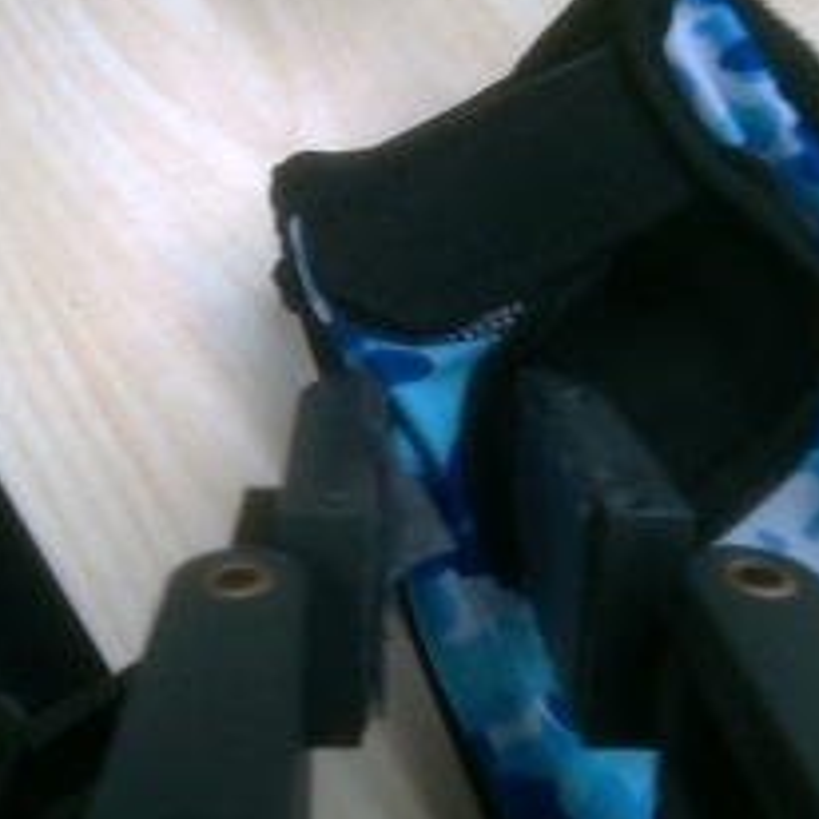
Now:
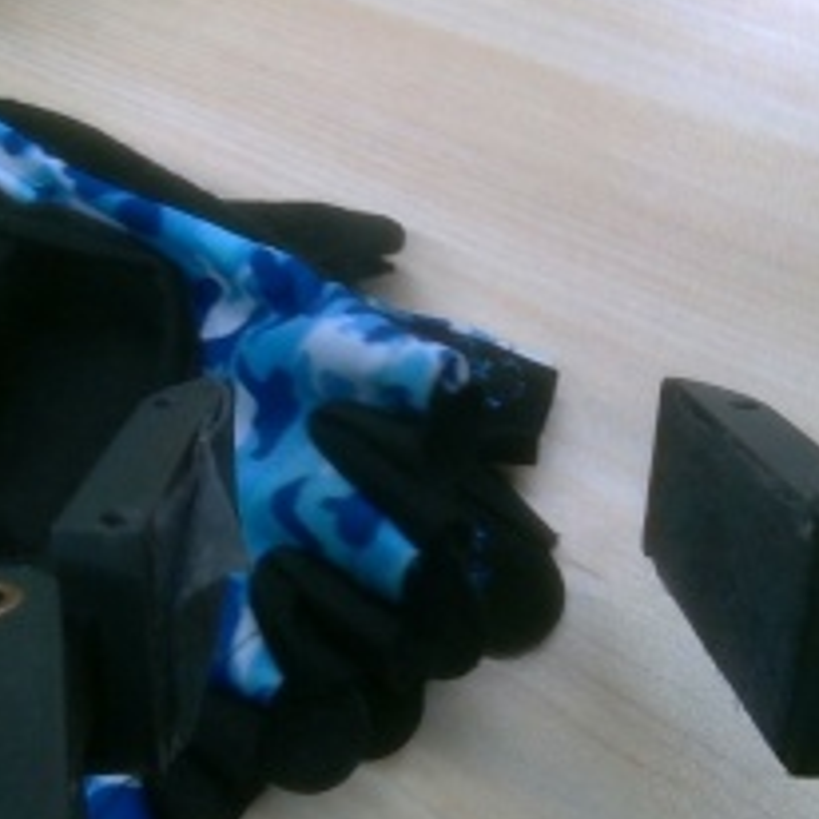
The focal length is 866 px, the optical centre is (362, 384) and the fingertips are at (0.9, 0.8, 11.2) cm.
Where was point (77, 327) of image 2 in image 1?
[679, 304]
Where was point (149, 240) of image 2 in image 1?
out of view
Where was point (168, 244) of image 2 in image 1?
out of view
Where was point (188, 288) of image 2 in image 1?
out of view
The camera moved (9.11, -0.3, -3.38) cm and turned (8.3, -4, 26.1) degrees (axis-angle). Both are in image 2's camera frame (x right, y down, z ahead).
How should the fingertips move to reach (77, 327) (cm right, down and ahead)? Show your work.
Same point in image 1: (679, 304)
Lens distortion: small
With the camera's turn undone = (679, 304) rotated by (-8.3, 4, -26.1) degrees = (701, 278)
Disparity in x = 701 − 77 = 624 px
Pixels from centre = 701 − 362 = 339 px
Depth = (focal length × move right − pixels from centre × move ahead) ÷ disparity = (866 × 9.11 − 339 × (-3.38)) ÷ 624 = (7889.26 − (-1145.82)) ÷ 624 = 9035.08 ÷ 624 = 14.5 cm
Right of the camera = (x − centre x) × depth ÷ focal length = (77 − 362) × 14.5 ÷ 866 = -4.8 cm
Down from the camera = (y − centre y) × depth ÷ focal length = (327 − 384) × 14.5 ÷ 866 = -1.0 cm
From the fingertips = (right, down, depth) − fingertips = (-4.8, -1.0, 14.5) − (0.9, 0.8, 11.2) = (-5.7, -1.8, 3.3) cm
Is that point where the fingertips would close? no
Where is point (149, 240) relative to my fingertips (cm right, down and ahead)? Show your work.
Same point in image 1: out of view, so can't triangulate
Depth ≈ 13.8 cm
Right of the camera = (x − centre x) × depth ÷ focal length = (149 − 362) × 13.8 ÷ 866 = -3.4 cm
Down from the camera = (y − centre y) × depth ÷ focal length = (240 − 384) × 13.8 ÷ 866 = -2.3 cm
From the fingertips = (right, down, depth) − fingertips = (-3.4, -2.3, 13.8) − (0.9, 0.8, 11.2) = (-4.3, -3.1, 2.6) cm
Is that point where the fingertips would close? no
